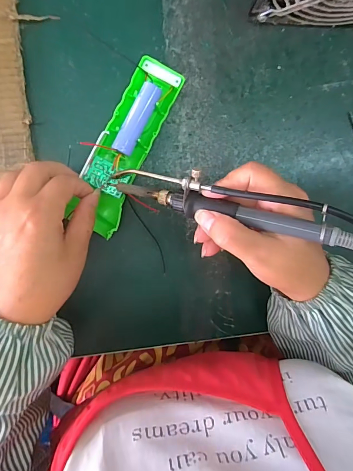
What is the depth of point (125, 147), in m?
0.284
